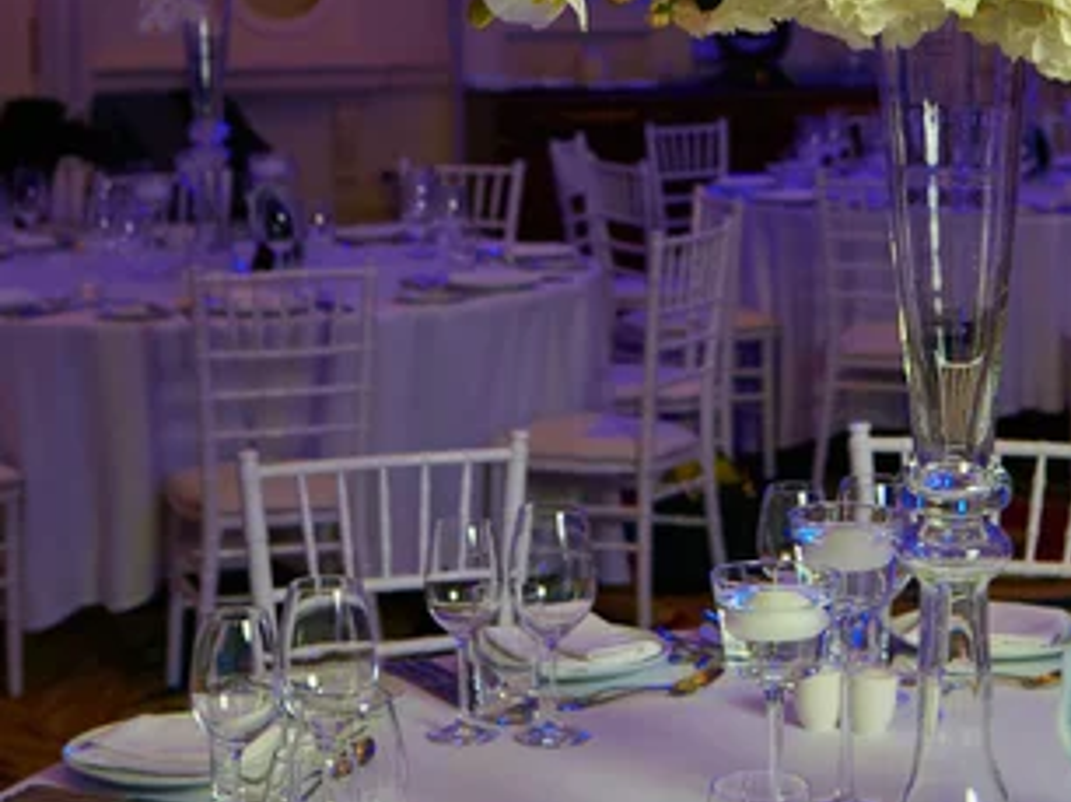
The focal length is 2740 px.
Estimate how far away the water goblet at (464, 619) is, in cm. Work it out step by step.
Edge pixels: (461, 519), (461, 745)
Actual span ~ 21.2 cm
Span in pixels = 745 - 519 = 226 px
Distance = focal length * actual span / span in pixels = 2740 * 21.2 / 226 = 257.0 cm
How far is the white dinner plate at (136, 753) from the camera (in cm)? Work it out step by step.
Edge pixels: (62, 758), (208, 751)
Actual span ~ 13.0 cm
Span in pixels = sqrt((208 - 62)**2 + (758 - 751)**2) = 146 px
Distance = focal length * actual span / span in pixels = 2740 * 13.0 / 146 = 244.0 cm
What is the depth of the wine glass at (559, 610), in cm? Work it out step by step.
Edge pixels: (553, 507), (553, 748)
Actual span ~ 22.2 cm
Span in pixels = 748 - 507 = 241 px
Distance = focal length * actual span / span in pixels = 2740 * 22.2 / 241 = 252.4 cm
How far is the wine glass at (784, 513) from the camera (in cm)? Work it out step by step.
Edge pixels: (807, 482), (766, 564)
Actual span ~ 8.5 cm
Span in pixels = sqrt((807 - 766)**2 + (564 - 482)**2) = 92 px
Distance = focal length * actual span / span in pixels = 2740 * 8.5 / 92 = 253.2 cm
